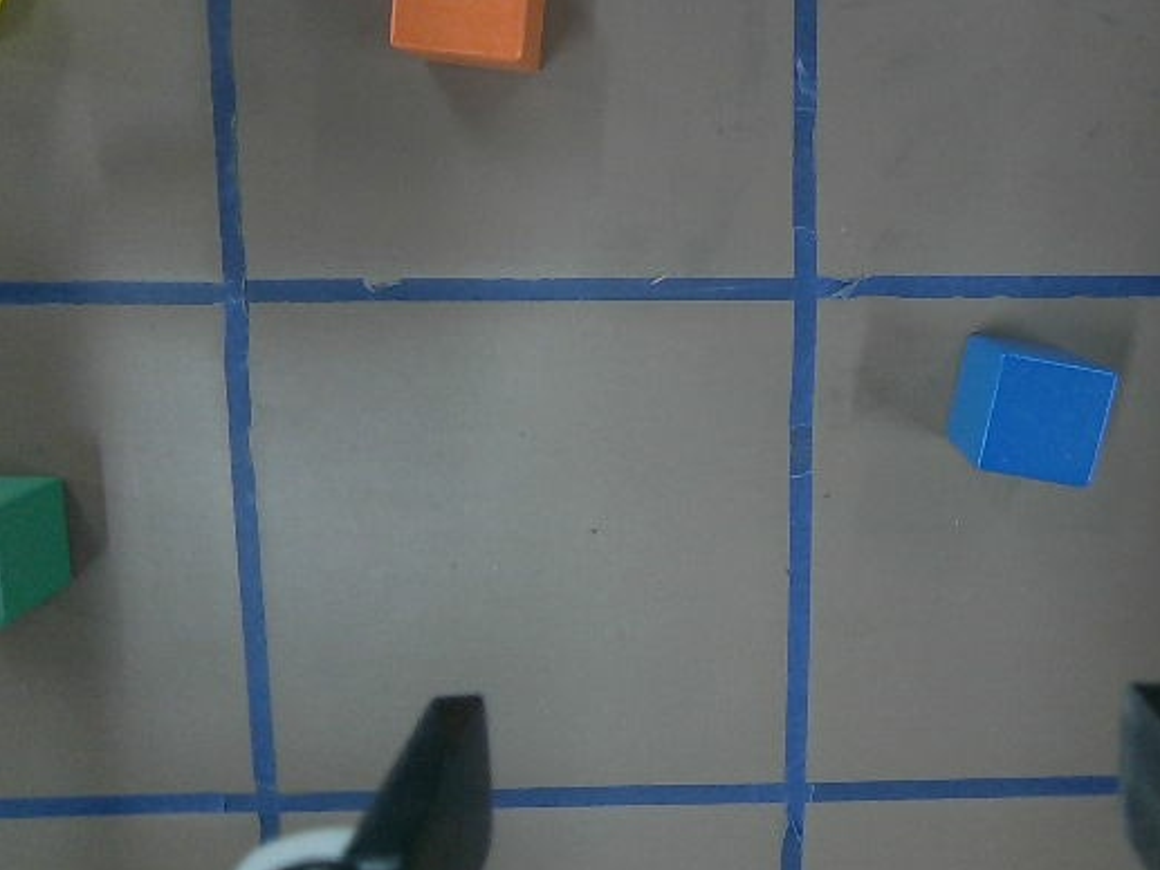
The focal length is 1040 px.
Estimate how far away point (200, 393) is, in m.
0.453
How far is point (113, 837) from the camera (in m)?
0.482
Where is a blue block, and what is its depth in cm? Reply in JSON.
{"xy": [1033, 404], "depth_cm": 41.8}
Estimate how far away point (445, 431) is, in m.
0.459
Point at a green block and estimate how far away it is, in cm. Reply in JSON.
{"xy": [34, 561], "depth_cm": 43.5}
